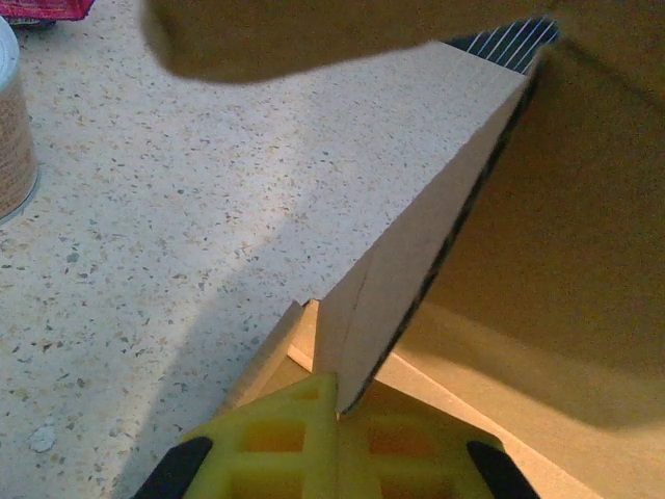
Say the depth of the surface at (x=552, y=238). 71 millimetres.
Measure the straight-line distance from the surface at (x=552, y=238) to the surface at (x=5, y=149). 179 millimetres.
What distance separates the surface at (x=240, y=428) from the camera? 67 millimetres.
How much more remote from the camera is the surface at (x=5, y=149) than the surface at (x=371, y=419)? 77 millimetres.
